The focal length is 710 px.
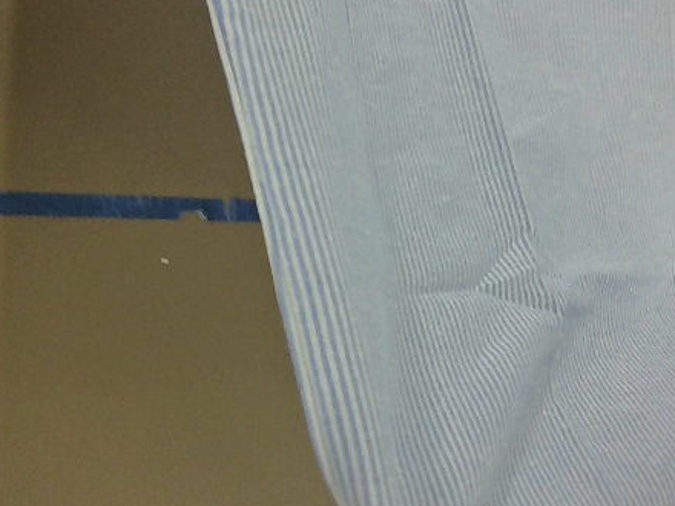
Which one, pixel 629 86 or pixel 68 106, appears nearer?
pixel 68 106

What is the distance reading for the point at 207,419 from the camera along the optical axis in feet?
1.135

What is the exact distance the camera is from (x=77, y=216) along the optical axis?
316 millimetres

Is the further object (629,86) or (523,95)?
(629,86)

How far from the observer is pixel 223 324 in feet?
1.114

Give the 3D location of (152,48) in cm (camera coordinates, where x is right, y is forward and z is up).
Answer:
(-8.2, 31.2, 9.1)

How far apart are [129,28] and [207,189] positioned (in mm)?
79

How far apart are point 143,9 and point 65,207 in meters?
0.094

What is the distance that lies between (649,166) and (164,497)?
281 millimetres

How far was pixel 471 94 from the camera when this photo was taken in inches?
11.91

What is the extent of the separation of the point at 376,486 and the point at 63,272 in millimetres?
195

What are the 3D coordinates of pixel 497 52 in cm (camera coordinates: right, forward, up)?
(7.0, 30.7, 8.7)

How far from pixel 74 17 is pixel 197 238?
110 millimetres

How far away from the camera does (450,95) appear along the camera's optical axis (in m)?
0.300

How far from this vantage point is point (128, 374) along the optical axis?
334 millimetres

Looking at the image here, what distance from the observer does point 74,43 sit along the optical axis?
304mm

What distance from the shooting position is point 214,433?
1.141 feet

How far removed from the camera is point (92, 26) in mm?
305

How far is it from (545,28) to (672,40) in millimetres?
74

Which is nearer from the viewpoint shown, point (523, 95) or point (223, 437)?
point (523, 95)

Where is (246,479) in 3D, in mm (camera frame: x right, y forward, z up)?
(-45, 355, -110)
